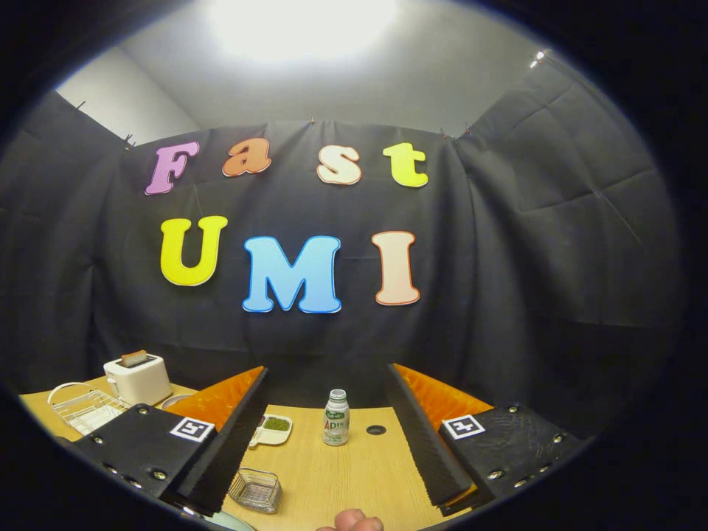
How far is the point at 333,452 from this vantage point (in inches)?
16.08

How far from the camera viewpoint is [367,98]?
5.061 feet

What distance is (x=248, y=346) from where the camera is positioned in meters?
0.747

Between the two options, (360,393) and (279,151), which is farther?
(279,151)

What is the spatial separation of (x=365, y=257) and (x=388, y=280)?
122mm

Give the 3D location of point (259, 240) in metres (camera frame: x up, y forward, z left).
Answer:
(0.106, 0.802, 0.332)

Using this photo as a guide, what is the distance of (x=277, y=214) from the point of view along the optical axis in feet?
2.709

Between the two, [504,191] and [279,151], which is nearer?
[504,191]

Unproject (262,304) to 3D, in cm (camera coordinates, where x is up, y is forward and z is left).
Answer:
(-15.4, 77.4, 31.0)

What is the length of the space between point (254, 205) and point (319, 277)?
39.6 cm

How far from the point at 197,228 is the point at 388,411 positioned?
3.335 ft

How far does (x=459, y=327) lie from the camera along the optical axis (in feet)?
2.680

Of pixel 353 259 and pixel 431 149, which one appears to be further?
pixel 431 149

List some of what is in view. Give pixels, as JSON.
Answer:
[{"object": "bench", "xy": [361, 472]}]

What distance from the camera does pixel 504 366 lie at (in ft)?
2.069

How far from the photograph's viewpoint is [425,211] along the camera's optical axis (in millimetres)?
904

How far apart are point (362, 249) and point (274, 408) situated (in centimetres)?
69.0

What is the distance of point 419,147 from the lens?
972 millimetres
